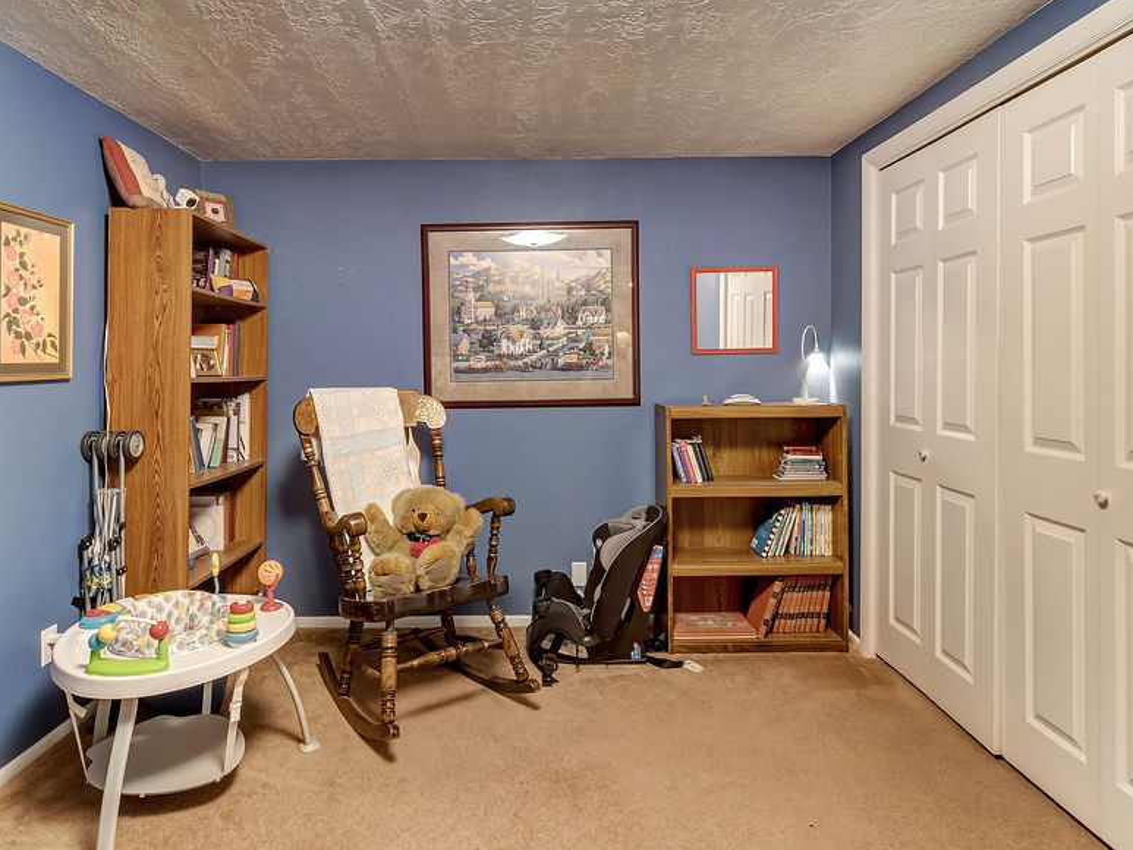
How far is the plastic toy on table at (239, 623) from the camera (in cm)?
183.9
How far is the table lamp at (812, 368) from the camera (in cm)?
318.6
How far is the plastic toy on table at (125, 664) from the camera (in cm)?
171.5
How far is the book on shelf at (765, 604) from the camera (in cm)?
298.8
